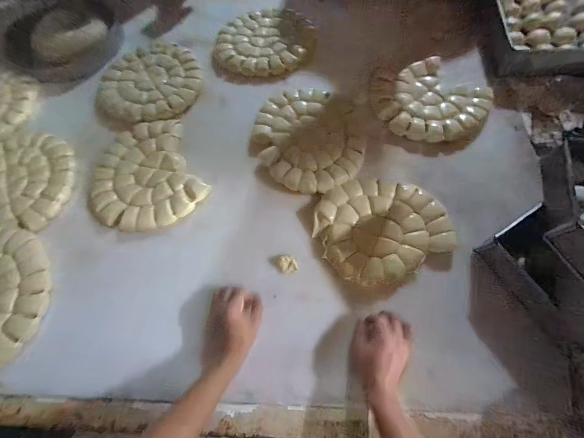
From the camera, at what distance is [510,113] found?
630 mm

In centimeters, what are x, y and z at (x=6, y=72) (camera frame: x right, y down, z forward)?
(-77.9, -39.9, 71.6)

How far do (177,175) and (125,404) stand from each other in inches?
17.10

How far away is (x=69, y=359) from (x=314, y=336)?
480 millimetres

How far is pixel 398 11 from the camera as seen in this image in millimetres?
801

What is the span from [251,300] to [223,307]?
0.049 metres

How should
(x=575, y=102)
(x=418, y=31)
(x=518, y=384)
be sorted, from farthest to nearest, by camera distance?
(x=418, y=31), (x=575, y=102), (x=518, y=384)

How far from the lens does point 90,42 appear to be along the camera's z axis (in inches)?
31.27

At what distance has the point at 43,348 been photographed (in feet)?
1.607

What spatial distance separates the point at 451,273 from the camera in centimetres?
50.7

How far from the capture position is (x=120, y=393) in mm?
450

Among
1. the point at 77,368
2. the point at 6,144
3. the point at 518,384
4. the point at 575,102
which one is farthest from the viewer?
the point at 6,144

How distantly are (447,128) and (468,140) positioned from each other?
0.052 meters

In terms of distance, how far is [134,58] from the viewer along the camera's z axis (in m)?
0.752

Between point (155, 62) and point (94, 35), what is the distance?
241 millimetres

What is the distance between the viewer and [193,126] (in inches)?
26.38

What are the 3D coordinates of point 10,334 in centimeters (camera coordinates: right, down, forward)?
(-50.5, 20.7, 47.1)

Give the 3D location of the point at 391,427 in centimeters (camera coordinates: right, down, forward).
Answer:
(13.7, 28.8, 36.4)

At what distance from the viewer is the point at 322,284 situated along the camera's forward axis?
0.500 m

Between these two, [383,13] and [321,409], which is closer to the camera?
[321,409]

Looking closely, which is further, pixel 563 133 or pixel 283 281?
pixel 563 133

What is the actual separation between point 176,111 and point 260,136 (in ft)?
0.785
